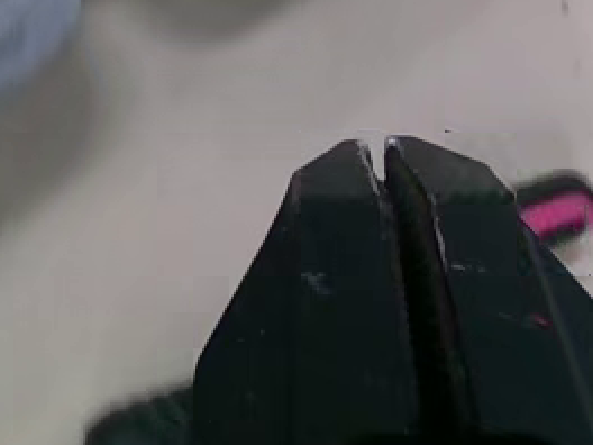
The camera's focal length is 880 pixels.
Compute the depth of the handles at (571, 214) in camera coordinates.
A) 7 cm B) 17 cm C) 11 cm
B
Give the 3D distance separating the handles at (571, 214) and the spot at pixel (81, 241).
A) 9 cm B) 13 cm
A
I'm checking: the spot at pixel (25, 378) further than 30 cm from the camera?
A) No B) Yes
A
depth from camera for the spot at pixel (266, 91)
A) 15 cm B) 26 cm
A
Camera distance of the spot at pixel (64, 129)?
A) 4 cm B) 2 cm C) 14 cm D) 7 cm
C
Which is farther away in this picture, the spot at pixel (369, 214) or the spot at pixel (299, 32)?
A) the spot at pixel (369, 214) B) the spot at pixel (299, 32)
B
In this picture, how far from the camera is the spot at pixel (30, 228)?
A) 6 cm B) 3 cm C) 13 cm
C
